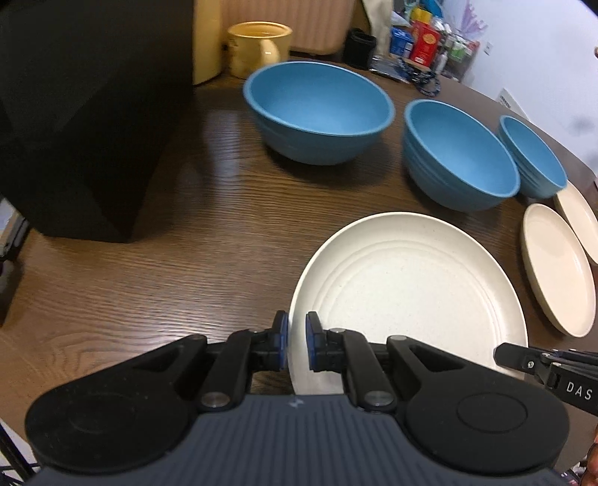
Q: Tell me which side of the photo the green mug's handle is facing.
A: The mug is yellow, not green, and its handle faces right.
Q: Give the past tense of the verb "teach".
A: Taught
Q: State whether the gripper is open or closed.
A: Slightly open, nearly closed
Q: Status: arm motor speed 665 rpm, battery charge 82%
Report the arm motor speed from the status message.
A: 665 rpm
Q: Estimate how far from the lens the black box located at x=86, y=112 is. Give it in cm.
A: About 12.8 cm.
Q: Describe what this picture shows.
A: A black gripper is over a brown wooden table that holds blue bowls, off-white plates, a yellow mug and a large black object.
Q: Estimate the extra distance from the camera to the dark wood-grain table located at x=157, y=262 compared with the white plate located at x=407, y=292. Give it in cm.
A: About 3.1 cm.
